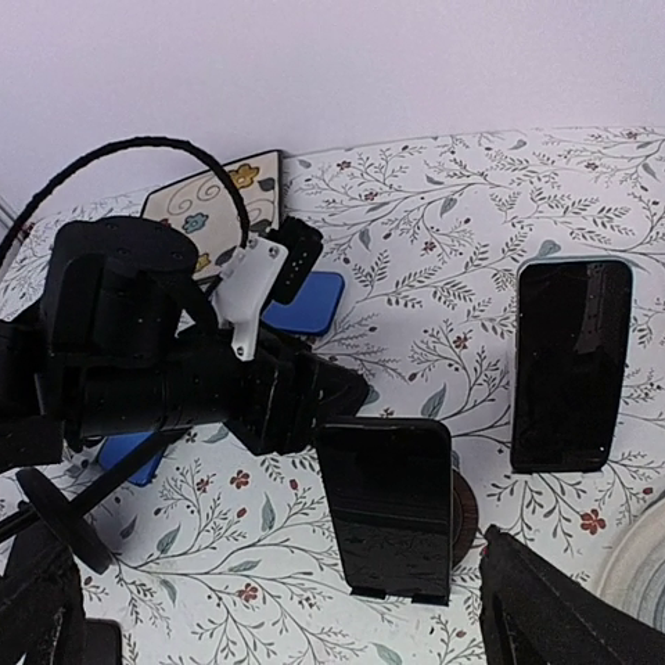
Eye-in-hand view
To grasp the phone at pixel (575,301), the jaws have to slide right.
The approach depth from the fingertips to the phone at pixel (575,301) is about 14.9 cm.
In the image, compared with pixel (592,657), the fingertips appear higher.
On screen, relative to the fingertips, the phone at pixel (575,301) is higher.
